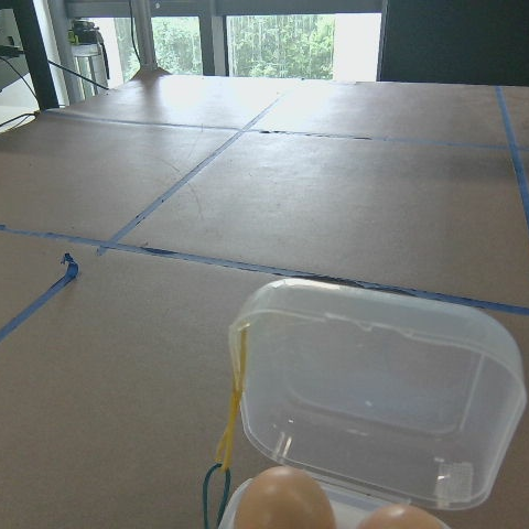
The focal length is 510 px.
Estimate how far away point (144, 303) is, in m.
0.429
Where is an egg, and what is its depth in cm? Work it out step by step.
Pixel: (281, 498)
Edge pixels: (241, 497), (326, 497)
Size in pixels = 326 - 241 = 85 px
True size ≈ 3.5 cm
Distance = focal length × true size / size in pixels = 510 × 3.5 / 85 = 21.0 cm
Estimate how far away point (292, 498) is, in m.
0.204
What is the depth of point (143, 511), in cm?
26.6
